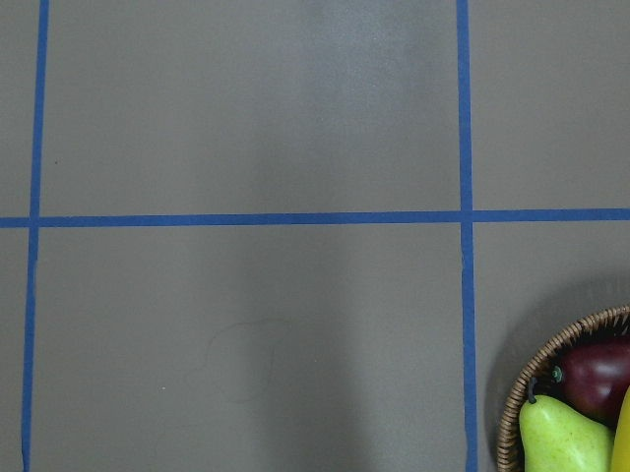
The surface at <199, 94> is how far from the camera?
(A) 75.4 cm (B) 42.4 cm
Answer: B
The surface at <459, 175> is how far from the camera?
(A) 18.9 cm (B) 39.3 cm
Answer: B
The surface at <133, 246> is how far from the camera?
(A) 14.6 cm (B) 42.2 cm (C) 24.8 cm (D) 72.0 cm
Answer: B
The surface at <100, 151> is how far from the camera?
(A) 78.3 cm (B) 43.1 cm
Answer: B
